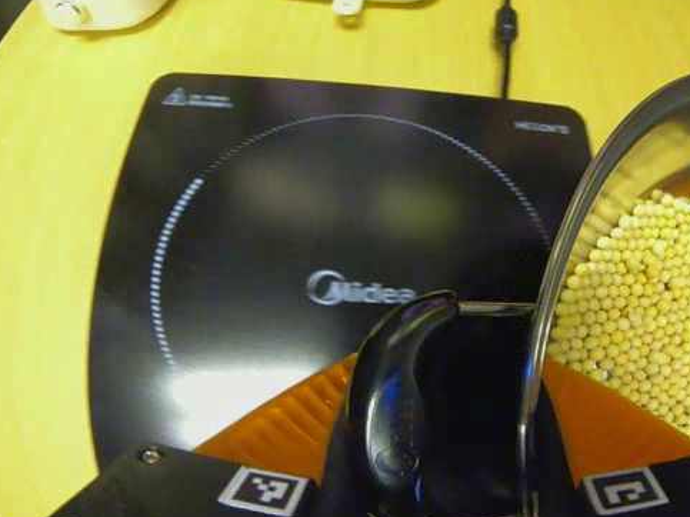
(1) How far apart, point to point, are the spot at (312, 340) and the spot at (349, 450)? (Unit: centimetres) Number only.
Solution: 10.1
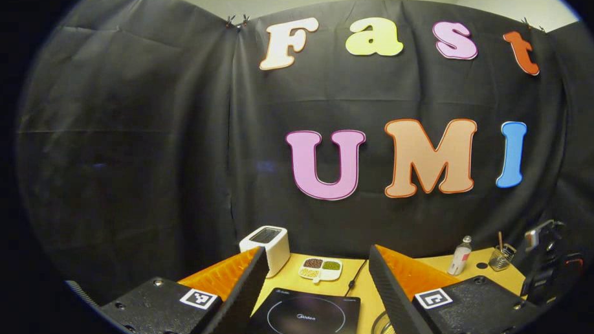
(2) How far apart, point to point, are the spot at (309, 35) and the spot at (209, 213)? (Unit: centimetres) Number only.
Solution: 99.7
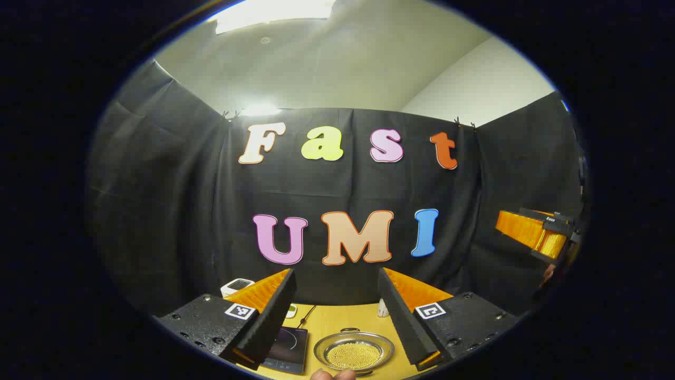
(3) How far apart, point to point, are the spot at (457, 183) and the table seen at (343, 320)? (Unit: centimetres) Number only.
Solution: 104.8
